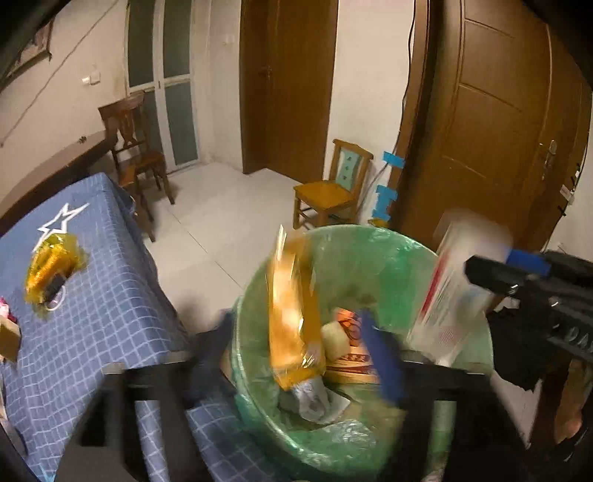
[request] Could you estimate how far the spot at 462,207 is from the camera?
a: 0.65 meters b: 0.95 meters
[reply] b
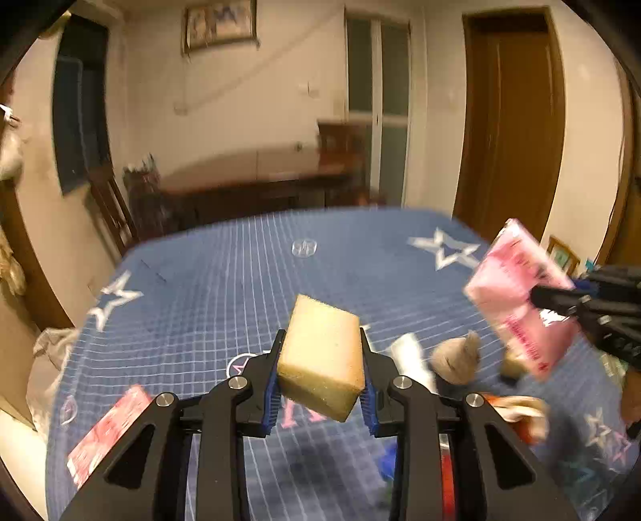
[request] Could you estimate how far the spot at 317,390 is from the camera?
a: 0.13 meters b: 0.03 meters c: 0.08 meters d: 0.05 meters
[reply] c
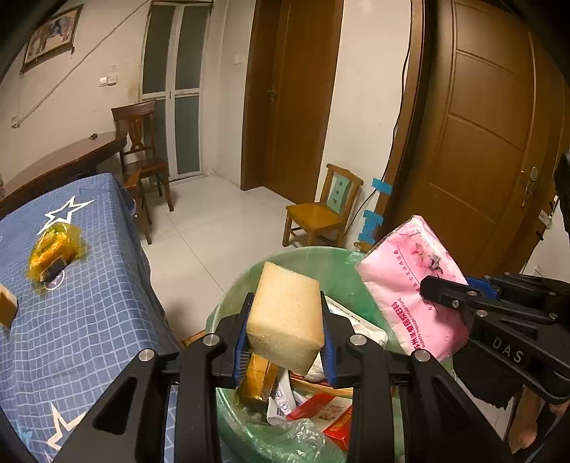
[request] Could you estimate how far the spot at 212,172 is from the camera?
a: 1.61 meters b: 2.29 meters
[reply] b
